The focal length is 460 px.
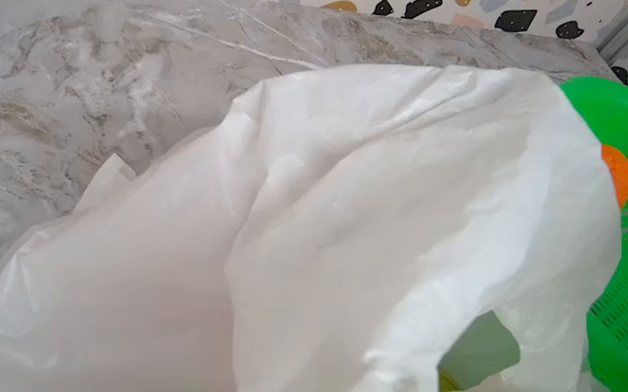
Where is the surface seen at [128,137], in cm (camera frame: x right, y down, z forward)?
(-15.0, -4.3, 35.5)

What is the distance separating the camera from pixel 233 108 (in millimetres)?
173

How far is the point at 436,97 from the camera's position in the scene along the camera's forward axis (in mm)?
165

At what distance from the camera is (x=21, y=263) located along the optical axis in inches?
6.28

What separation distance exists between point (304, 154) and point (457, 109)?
0.050 metres

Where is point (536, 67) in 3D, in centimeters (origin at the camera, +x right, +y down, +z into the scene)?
(26.7, -14.6, 66.5)

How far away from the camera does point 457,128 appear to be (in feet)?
0.509

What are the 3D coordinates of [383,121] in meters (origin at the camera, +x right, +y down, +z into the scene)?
(0.021, -0.022, 0.165)

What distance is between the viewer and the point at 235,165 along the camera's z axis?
171 mm

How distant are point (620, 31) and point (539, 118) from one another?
28.89 inches

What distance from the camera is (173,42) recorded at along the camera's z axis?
17.45 inches

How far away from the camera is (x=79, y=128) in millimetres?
342

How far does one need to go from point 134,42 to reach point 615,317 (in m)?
0.473

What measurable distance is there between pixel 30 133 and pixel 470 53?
20.10 inches

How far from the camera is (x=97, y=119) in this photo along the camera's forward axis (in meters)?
0.354

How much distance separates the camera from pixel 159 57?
0.422 meters
